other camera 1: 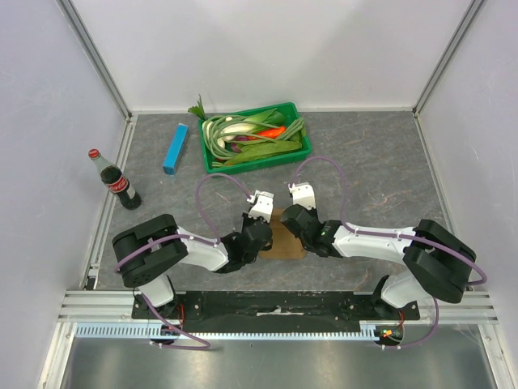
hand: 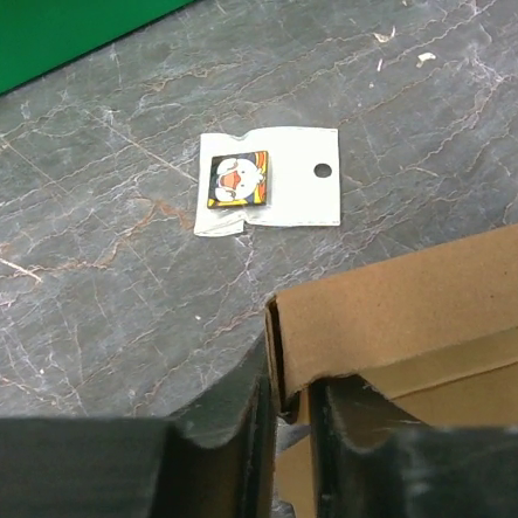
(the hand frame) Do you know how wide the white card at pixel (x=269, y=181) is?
63 millimeters
